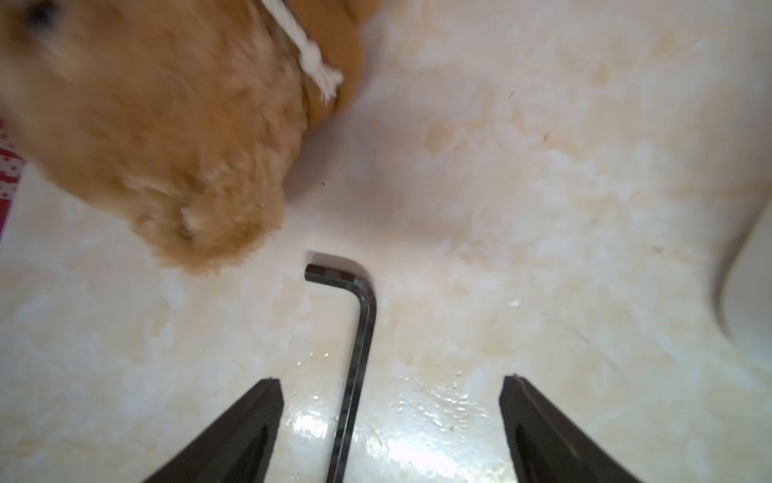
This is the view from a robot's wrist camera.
Input: Give me the side offset to the black hex key at <361, 331>, measured from the fingertips.
Output: left 1.7 cm
Input: Robot self-check: advance 10 cm in gripper direction; still short of the black hex key at <361, 331>? Yes or no?
Output: no
